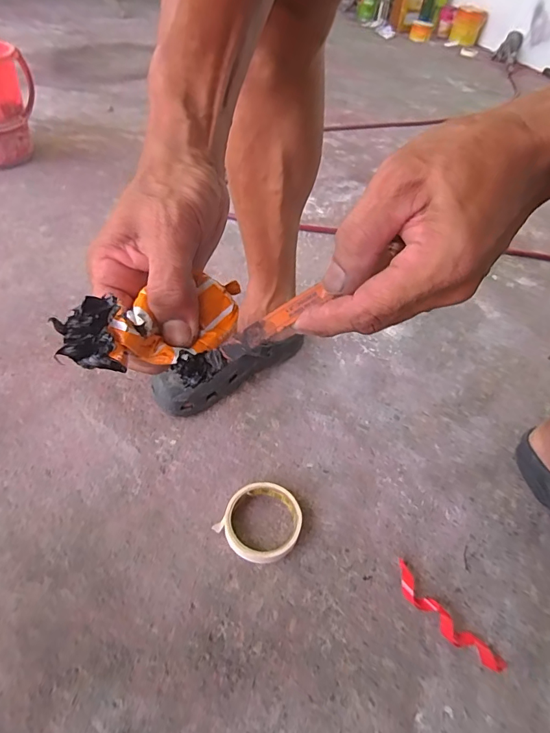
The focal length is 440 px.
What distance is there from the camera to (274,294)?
61.3 cm

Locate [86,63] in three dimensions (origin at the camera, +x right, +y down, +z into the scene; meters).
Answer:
(-0.828, -1.332, 1.913)

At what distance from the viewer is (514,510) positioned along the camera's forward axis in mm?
568

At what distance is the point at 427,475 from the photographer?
0.594 meters

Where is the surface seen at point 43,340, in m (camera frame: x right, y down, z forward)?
(-0.375, -0.043, 0.706)

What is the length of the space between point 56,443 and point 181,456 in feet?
0.555

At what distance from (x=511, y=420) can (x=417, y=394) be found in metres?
0.144

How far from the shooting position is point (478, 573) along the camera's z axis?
0.512 meters

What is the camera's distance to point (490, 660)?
0.447 meters

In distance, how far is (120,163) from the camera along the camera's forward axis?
1175 mm

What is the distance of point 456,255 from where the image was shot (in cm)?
19.0

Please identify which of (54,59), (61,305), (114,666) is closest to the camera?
(114,666)

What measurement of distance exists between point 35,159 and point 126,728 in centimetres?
126.8

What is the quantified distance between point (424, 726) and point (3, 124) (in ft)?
4.478

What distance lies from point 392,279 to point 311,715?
1.387 ft

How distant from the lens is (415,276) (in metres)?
0.197

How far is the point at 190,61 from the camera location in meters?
0.263

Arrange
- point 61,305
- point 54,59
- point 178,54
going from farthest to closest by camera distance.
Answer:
1. point 54,59
2. point 61,305
3. point 178,54

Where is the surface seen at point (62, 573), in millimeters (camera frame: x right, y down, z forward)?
(-233, 227, 477)

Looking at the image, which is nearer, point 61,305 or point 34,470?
point 34,470

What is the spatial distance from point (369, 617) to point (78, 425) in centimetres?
43.8

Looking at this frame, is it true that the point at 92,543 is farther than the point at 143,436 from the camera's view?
No
